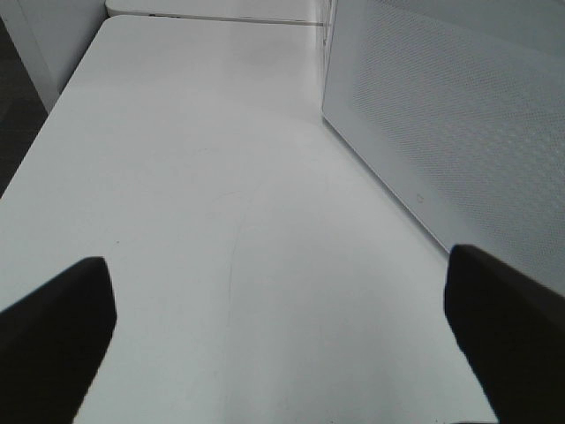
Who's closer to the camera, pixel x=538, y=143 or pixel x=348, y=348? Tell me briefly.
Should be pixel x=538, y=143.
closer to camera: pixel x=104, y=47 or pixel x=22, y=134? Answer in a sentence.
The closer one is pixel x=104, y=47.
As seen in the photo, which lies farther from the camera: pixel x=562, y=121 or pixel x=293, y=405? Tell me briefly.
Farther: pixel x=293, y=405
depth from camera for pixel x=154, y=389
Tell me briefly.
Roughly 339 mm.
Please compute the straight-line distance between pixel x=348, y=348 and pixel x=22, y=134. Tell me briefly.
1563 mm or so.
